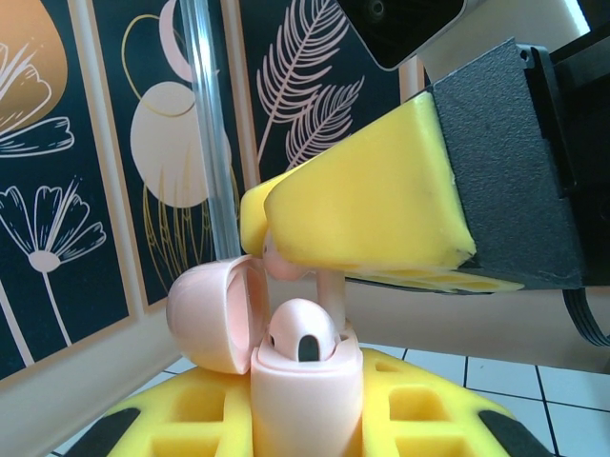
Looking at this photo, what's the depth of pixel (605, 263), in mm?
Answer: about 93 millimeters
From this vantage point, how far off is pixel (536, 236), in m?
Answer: about 0.075 meters
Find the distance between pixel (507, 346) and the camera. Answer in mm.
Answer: about 671 millimeters
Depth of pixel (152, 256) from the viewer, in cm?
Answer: about 70.2 centimeters
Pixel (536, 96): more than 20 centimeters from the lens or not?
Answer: no
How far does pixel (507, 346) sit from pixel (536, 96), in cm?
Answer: about 69.4 centimeters
